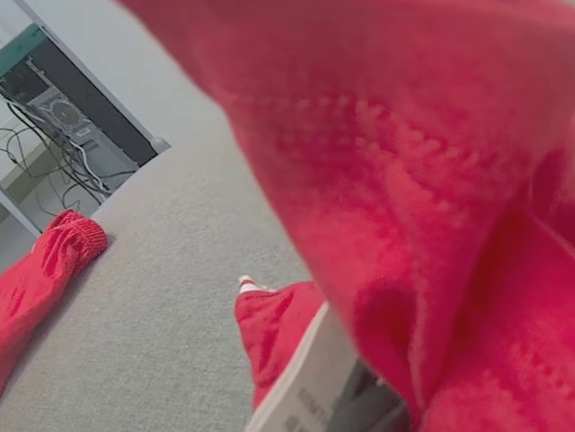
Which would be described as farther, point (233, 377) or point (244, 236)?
point (244, 236)

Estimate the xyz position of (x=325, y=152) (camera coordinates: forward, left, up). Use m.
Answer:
(0.071, -0.005, 0.008)

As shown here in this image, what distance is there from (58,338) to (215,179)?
0.150 meters

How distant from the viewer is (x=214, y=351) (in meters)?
0.290

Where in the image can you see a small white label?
(301,400)

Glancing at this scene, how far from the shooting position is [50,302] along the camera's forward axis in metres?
0.447

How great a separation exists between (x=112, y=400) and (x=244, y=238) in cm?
11.1

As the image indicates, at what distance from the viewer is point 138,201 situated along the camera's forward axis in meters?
0.516

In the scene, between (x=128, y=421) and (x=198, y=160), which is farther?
(x=198, y=160)

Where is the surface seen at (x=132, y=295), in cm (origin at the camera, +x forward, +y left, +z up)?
(39.0, 9.6, -5.1)

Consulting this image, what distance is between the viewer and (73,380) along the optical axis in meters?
0.364

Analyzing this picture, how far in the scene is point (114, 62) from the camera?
1040mm

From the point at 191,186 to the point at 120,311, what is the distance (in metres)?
0.118

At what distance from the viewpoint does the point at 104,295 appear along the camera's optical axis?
1.373 feet

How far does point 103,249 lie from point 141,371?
17.8 cm

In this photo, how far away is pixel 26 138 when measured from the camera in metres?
1.405

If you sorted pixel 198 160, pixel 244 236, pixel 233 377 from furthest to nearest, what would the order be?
pixel 198 160 > pixel 244 236 > pixel 233 377

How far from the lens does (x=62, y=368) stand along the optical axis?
0.386 metres
